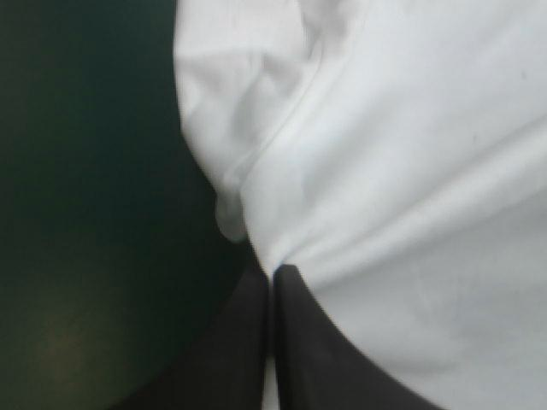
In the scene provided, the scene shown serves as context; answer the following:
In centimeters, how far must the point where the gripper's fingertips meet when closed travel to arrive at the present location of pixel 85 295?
20.3

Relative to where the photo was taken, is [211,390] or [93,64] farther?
[93,64]

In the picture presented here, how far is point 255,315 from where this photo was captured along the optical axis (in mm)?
89

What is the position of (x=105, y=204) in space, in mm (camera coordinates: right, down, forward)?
(-109, 14, 282)

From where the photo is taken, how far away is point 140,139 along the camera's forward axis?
0.936 ft

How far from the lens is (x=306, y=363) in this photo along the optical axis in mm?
71

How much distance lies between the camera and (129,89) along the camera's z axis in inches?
11.26

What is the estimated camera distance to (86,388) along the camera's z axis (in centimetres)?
27.3

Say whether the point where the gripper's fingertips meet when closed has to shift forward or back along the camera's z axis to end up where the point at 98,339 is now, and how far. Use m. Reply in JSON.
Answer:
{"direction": "forward", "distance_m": 0.156}

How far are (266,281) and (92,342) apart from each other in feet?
0.723

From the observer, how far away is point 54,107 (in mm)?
282

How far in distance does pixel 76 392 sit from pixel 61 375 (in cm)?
1.5

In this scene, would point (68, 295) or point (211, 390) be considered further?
point (68, 295)

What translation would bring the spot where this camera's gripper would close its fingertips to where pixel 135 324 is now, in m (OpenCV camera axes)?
(-0.089, 0.060, 0.158)

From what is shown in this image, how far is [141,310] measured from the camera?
0.915 feet

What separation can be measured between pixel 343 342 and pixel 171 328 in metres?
0.223

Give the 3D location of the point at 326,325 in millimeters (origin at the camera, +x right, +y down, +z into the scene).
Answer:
(11, 28, 85)

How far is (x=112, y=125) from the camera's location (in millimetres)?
284

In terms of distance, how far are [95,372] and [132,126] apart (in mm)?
162

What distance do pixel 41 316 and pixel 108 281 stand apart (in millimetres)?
46

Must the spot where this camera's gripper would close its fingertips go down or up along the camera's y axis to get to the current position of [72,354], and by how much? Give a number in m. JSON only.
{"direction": "down", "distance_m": 0.078}

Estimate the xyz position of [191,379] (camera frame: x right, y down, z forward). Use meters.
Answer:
(-0.012, 0.030, 0.066)

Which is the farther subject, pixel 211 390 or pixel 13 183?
pixel 13 183

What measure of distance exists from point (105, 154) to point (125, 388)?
153mm

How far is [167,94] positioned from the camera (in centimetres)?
28.7
